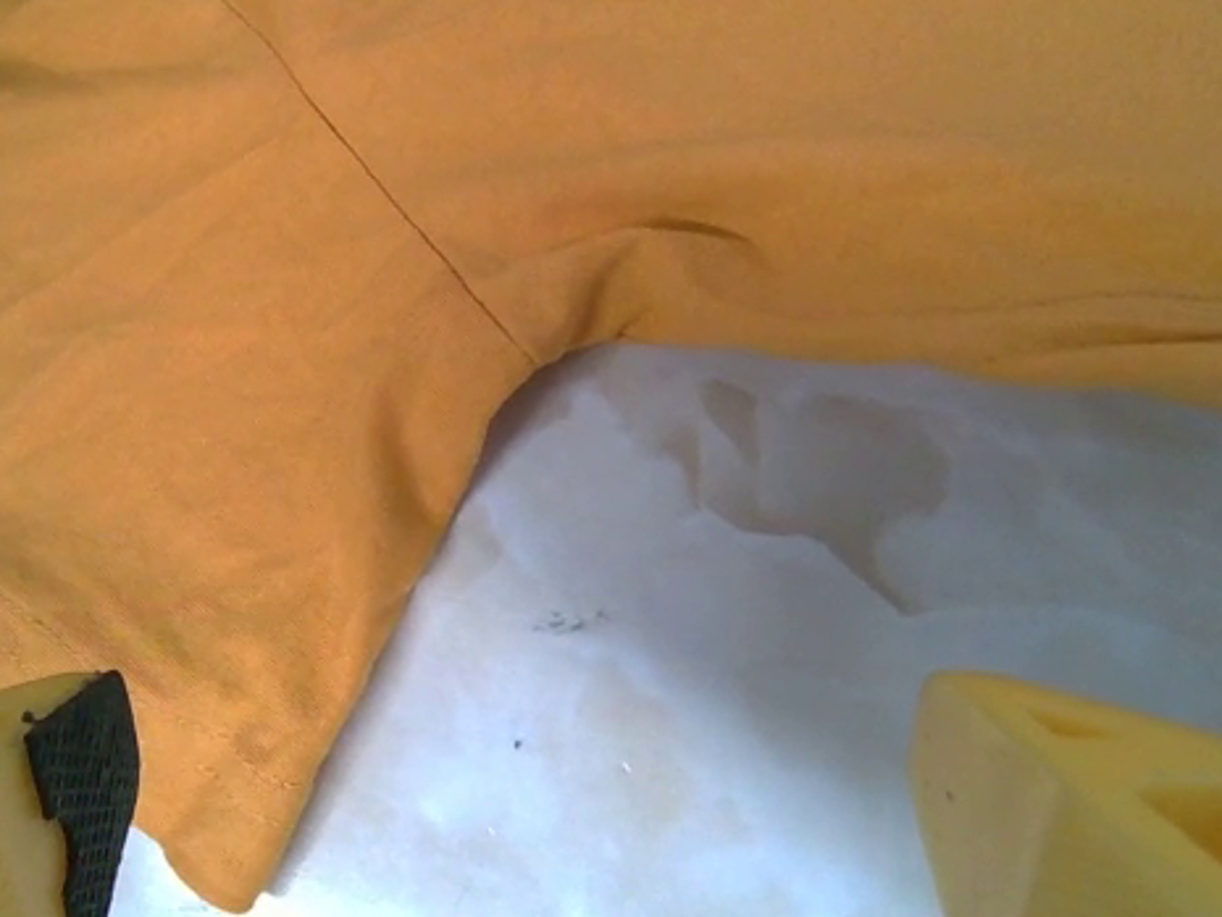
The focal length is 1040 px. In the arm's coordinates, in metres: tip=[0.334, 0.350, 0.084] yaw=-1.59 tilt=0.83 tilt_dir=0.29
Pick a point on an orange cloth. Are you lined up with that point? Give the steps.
Orange cloth: pixel (466, 40)
Where the gripper would land, going straight down: (669, 709)
Error right in the image: about -0.031 m
Error up in the image: about 0.123 m
Image right, in the arm's axes = (cos(yaw), sin(yaw)) = (cos(-1.59), sin(-1.59)) = (-0.019, -1.000)
Image up, in the arm's axes = (-sin(yaw), cos(yaw)) = (1.000, -0.019)
Move = error right * image right + error up * image up = -0.031 * (-0.019, -1.000) + 0.123 * (1.000, -0.019) = (0.124, 0.029) m
New position = tip + move = (0.334, 0.350) + (0.124, 0.029) = (0.458, 0.379) m
Distance to move = sqrt(0.124^2 + 0.029^2) = 0.127 m
Lined up (within 0.02 m)? 0.127 >= 0.02, so no
